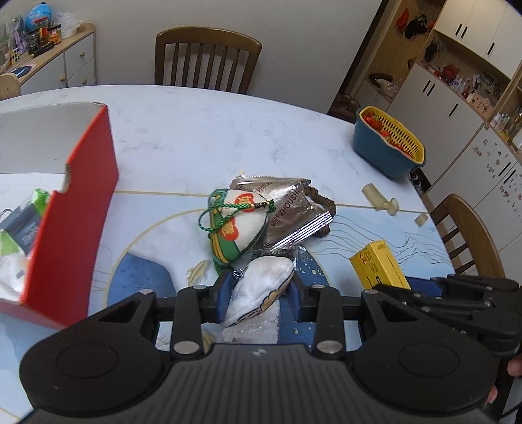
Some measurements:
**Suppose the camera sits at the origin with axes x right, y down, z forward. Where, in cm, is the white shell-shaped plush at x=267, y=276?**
(0.5, 3.1, 12.7)

